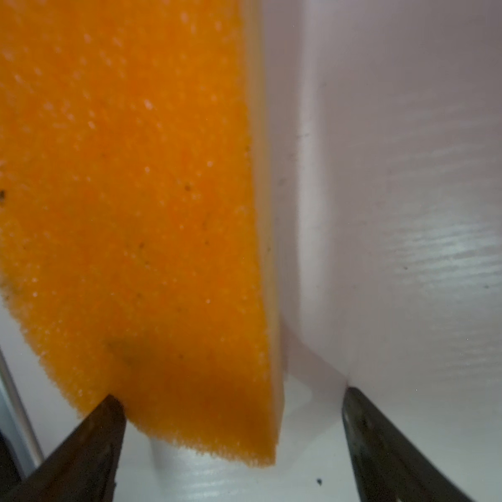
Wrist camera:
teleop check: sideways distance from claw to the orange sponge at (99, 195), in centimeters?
left: 3.4
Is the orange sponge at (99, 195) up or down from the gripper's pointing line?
up
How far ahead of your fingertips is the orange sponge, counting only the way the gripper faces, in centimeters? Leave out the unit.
1.0
